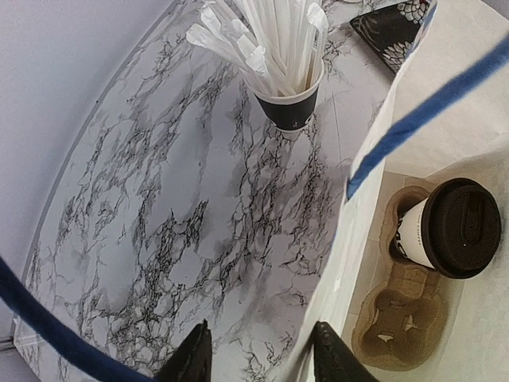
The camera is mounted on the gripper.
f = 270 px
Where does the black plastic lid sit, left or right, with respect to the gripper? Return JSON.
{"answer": "right"}
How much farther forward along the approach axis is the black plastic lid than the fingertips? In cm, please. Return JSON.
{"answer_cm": 9.1}
